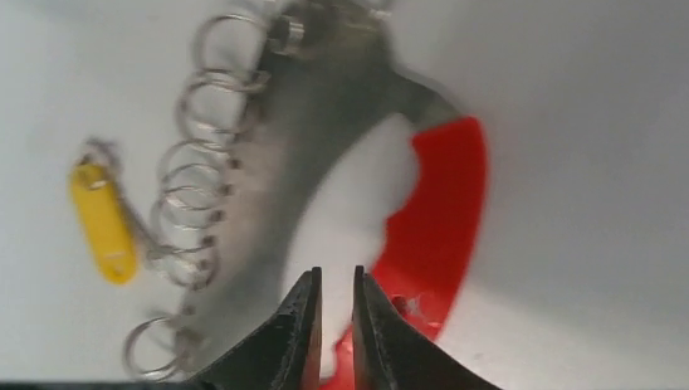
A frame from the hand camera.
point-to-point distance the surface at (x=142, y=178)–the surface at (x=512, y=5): 14.0 centimeters.
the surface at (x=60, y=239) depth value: 22.5 centimeters.
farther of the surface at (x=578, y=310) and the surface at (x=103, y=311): The surface at (x=103, y=311).
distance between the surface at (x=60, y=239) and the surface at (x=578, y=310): 20.0 centimeters.
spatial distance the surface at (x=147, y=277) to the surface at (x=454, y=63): 13.9 centimeters.
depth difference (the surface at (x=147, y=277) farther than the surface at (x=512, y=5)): 6.3 centimeters.
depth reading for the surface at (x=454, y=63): 15.4 centimeters.
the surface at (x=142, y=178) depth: 20.3 centimeters.
